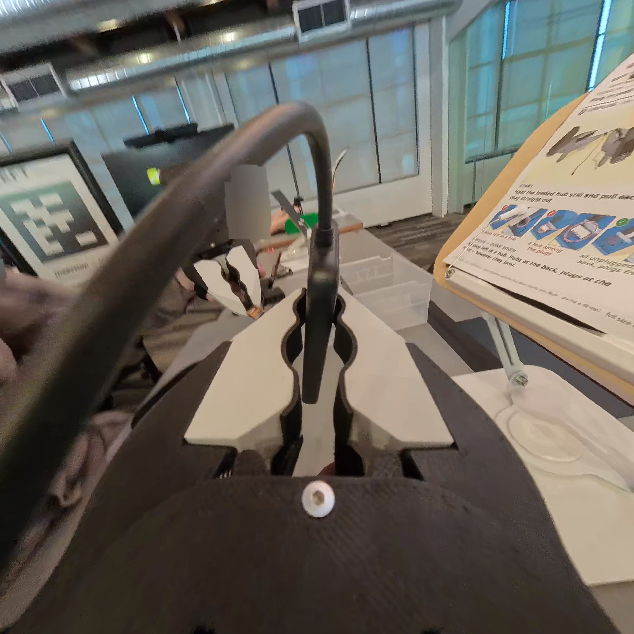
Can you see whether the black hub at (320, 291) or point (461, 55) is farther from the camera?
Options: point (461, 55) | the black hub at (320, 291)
point (461, 55)
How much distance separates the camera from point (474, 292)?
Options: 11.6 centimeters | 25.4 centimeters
25.4 centimeters
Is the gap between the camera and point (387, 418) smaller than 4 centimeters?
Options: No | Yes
No
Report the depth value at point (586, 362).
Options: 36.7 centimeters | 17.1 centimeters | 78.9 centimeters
17.1 centimeters
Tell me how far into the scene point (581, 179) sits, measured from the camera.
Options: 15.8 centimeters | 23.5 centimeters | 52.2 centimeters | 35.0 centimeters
23.5 centimeters
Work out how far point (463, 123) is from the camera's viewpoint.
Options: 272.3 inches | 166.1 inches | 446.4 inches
166.1 inches
